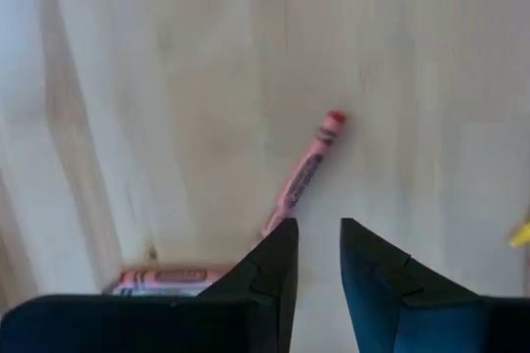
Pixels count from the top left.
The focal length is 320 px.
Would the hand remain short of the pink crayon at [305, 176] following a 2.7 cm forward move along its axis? Yes
